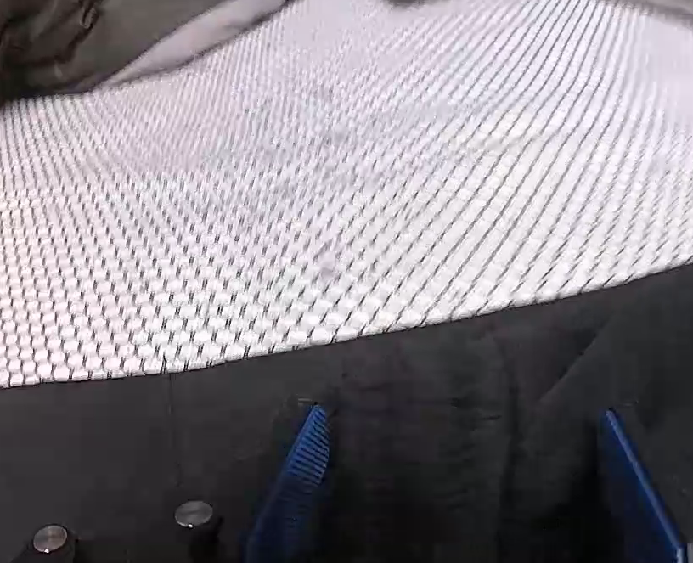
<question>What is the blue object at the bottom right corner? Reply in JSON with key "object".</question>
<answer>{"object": "gripper finger"}</answer>
<question>Estimate how far the white honeycomb-patterned mattress seen at (391, 167) lies from the point at (359, 228) in the physical scene. (Unit: mm)</question>
<answer>Estimated: 53 millimeters.</answer>
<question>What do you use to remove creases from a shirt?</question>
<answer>An iron</answer>
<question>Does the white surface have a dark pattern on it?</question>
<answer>Yes, the white surface has a dark, mesh-like pattern.</answer>
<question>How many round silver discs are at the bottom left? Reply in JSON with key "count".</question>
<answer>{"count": 2}</answer>
<question>I want to know how far the white honeycomb-patterned mattress seen at (391, 167) is from the camera. (Unit: mm)</question>
<answer>It's 294 millimeters away.</answer>
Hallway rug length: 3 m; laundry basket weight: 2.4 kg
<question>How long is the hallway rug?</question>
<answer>The hallway rug is 3 m long.</answer>
<question>How far does the camera sit from the point at (388, 49), in mm?</question>
<answer>The camera is 391 millimeters from the point at (388, 49).</answer>
<question>From where the camera stands, is the point at (61, 279) or the spot seen at (51, 463) closer?</question>
<answer>the spot seen at (51, 463)</answer>
